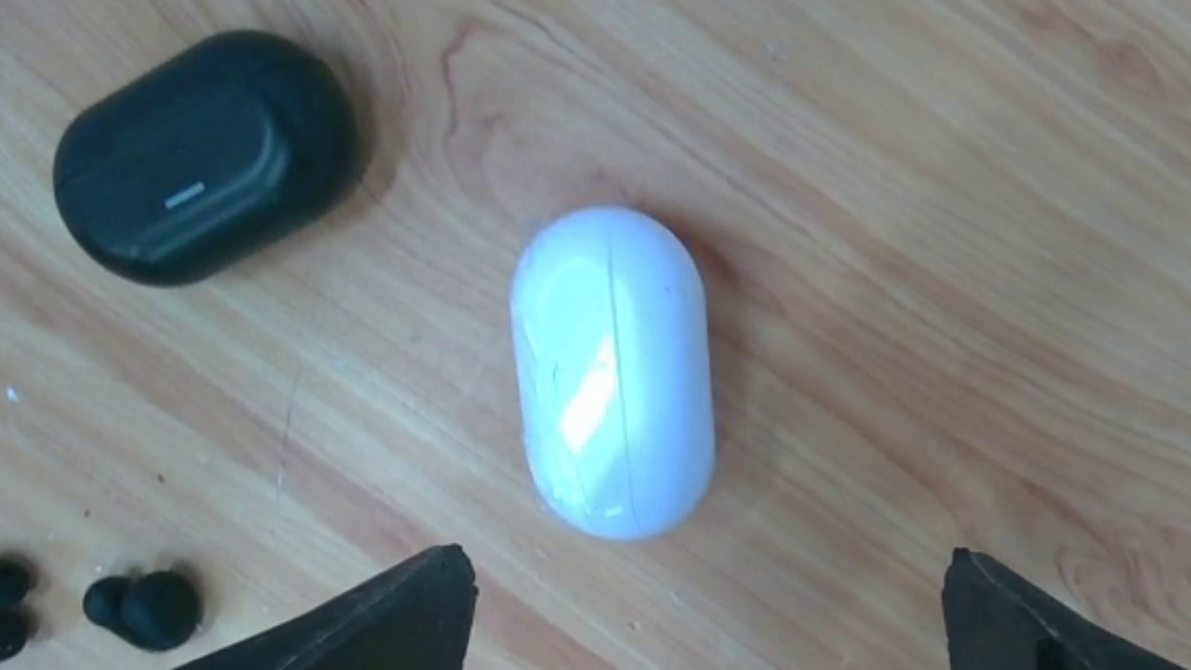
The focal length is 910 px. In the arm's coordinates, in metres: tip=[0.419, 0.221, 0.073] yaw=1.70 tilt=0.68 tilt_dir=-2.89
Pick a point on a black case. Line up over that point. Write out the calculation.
Black case: pixel (208, 155)
Where the gripper would land: (734, 492)
Gap right in the image: about -0.100 m
Gap up in the image: about 0.073 m
Image right, in the arm's axes = (cos(yaw), sin(yaw)) = (cos(1.70), sin(1.70)) = (-0.129, 0.992)
Image up, in the arm's axes = (-sin(yaw), cos(yaw)) = (-0.992, -0.129)
Move = gap right * image right + gap up * image up = -0.100 * (-0.129, 0.992) + 0.073 * (-0.992, -0.129) = (-0.060, -0.109) m
Target = tip + move = (0.419, 0.221) + (-0.060, -0.109) = (0.359, 0.112) m
Distance to move = sqrt((-0.060)^2 + (-0.109)^2) = 0.124 m
Lined up already (within 0.02 m)? 0.124 >= 0.02, so no
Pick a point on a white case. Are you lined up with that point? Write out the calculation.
White case: pixel (613, 398)
Where the gripper would land: (734, 492)
Gap right in the image: about -0.020 m
Gap up in the image: about 0.025 m
Image right, in the arm's axes = (cos(yaw), sin(yaw)) = (cos(1.70), sin(1.70)) = (-0.129, 0.992)
Image up, in the arm's axes = (-sin(yaw), cos(yaw)) = (-0.992, -0.129)
Move = gap right * image right + gap up * image up = -0.020 * (-0.129, 0.992) + 0.025 * (-0.992, -0.129) = (-0.022, -0.023) m
Target = tip + move = (0.419, 0.221) + (-0.022, -0.023) = (0.397, 0.198) m
Distance to move = sqrt((-0.022)^2 + (-0.023)^2) = 0.032 m
Lined up (within 0.02 m)? 0.032 >= 0.02, so no
